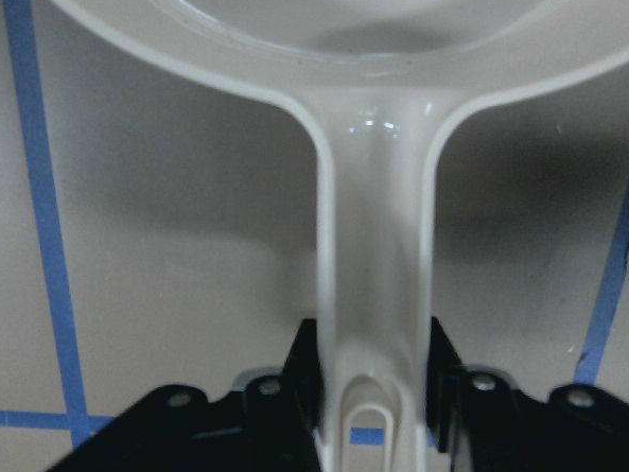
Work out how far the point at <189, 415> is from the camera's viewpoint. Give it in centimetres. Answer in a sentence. From the lens, the point at <189, 415> is about 9.9 centimetres away.
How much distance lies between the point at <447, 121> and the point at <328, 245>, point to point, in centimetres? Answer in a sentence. The actual distance between the point at <447, 121> and the point at <328, 245> is close to 4.9 centimetres.
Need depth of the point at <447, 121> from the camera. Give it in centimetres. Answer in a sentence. The distance from the camera to the point at <447, 121> is 13.8 centimetres.
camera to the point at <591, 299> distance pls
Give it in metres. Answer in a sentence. From the lens, the point at <591, 299> is about 0.210 metres away.
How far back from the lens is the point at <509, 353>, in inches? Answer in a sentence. In camera coordinates, the point at <509, 353> has a depth of 8.6 inches.
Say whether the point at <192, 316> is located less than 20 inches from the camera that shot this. Yep
